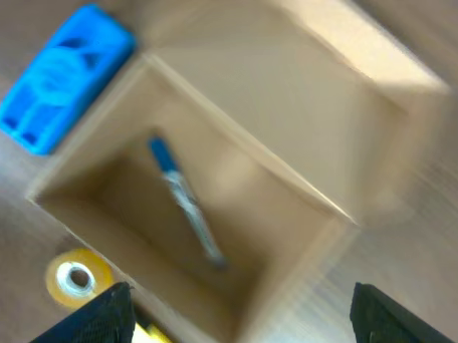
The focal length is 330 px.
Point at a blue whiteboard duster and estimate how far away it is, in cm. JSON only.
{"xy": [70, 71], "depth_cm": 30.4}
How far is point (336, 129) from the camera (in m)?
0.270
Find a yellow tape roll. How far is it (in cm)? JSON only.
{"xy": [79, 277], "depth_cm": 32.9}
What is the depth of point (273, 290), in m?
0.337
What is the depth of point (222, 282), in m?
0.335
